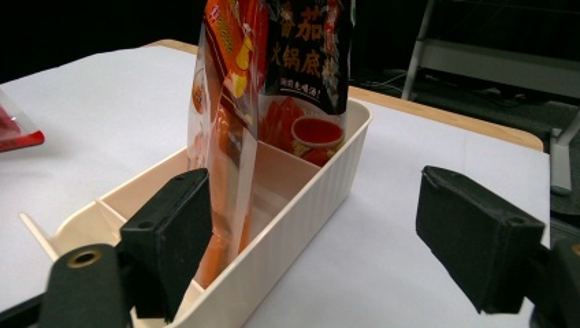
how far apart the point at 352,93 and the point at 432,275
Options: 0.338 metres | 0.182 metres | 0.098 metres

0.338 metres

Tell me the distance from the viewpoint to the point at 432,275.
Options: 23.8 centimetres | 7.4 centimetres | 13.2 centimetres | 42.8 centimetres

23.8 centimetres

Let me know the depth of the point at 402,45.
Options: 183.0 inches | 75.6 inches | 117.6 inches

75.6 inches

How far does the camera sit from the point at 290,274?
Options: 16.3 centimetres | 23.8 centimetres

23.8 centimetres

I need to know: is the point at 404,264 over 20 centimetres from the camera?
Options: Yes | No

Yes

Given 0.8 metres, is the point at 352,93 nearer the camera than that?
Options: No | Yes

Yes

